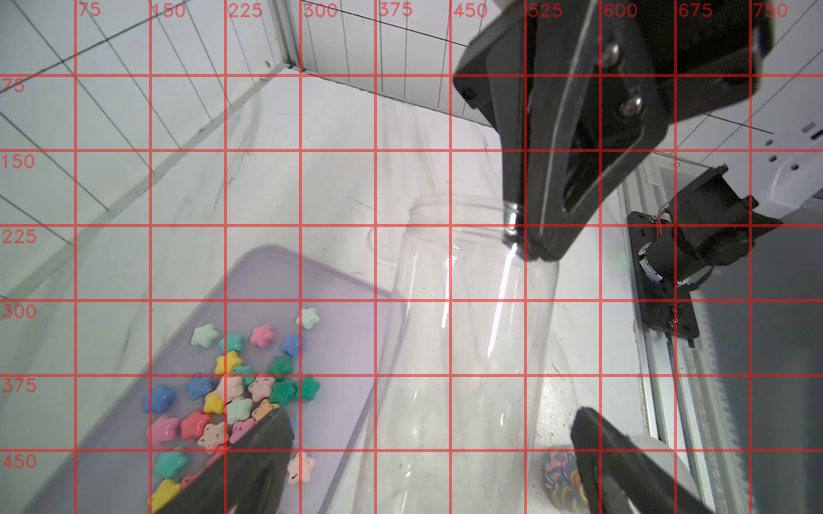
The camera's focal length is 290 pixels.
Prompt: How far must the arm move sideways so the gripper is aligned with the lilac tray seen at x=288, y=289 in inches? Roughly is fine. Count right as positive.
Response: -6

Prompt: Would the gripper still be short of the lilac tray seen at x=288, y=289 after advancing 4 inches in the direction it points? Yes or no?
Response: Yes

